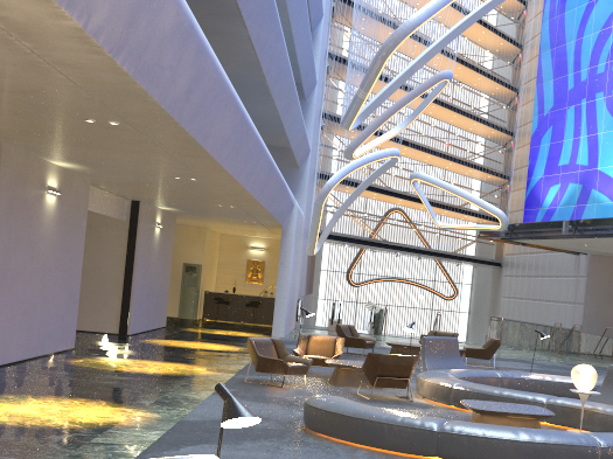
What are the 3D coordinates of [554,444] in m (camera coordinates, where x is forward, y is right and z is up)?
(10.63, 2.60, -2.27)

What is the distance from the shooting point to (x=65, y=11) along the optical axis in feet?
23.9

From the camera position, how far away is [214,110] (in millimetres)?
13491

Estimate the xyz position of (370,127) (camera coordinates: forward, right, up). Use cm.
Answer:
(3042, 189, 296)

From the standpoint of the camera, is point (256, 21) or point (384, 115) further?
point (384, 115)

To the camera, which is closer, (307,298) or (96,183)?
(96,183)

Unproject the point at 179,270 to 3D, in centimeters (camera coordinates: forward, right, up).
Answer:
(3938, -472, -155)

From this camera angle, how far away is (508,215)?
5990 cm

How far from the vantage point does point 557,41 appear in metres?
40.4

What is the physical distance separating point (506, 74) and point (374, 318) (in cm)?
2523

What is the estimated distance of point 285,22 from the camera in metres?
30.5

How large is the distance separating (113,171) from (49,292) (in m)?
2.49

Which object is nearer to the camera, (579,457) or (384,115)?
(579,457)

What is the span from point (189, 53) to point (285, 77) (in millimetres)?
13900

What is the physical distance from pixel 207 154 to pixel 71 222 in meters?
6.26

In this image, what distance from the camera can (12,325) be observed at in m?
17.3

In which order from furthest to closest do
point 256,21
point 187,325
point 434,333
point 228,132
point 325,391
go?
1. point 187,325
2. point 434,333
3. point 256,21
4. point 325,391
5. point 228,132

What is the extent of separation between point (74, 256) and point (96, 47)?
12.9 metres

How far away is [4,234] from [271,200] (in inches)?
386

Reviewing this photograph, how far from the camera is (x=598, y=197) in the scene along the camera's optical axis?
36.0 m

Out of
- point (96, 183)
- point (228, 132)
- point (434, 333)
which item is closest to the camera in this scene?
point (228, 132)

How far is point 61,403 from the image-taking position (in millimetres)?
13175

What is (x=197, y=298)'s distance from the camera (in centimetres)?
3899
